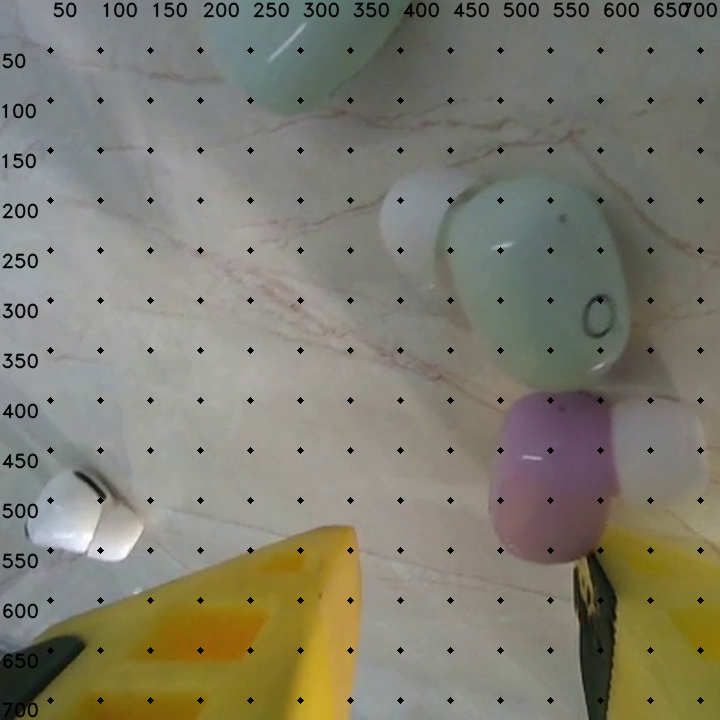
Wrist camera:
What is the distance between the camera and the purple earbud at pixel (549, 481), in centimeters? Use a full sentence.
The picture puts the purple earbud at pixel (549, 481) at a depth of 7.2 cm.
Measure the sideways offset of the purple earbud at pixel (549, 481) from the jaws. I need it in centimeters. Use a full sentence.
Compared with the fingertips, the purple earbud at pixel (549, 481) sits off to the side by 0.9 cm right.
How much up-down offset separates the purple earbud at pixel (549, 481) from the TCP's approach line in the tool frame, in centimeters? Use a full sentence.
The up/down offset of the purple earbud at pixel (549, 481) from the tool axis, in the gripper's own frame, is 2.4 cm up.
